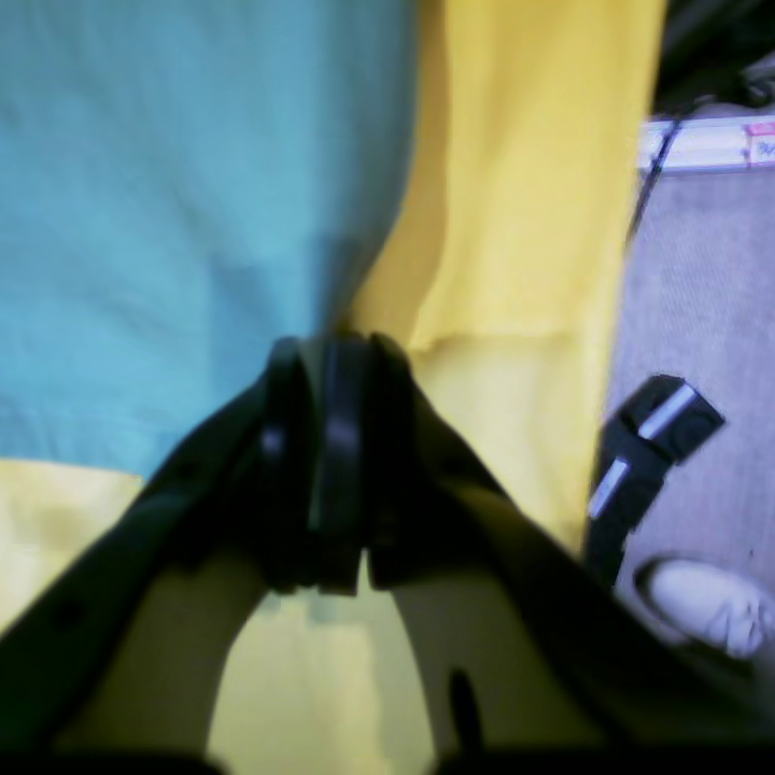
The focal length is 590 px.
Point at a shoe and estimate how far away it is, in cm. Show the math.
Location: (700, 599)
Edge pixels: (713, 648), (744, 578)
Span in pixels = √((744 − 713)² + (648 − 578)²) = 77 px
Actual span ≈ 11.8 cm
Depth = focal length × actual span / span in pixels = 590 × 11.8 / 77 = 90.4 cm
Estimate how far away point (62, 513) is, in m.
0.191
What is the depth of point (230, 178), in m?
0.162
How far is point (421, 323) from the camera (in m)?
0.174
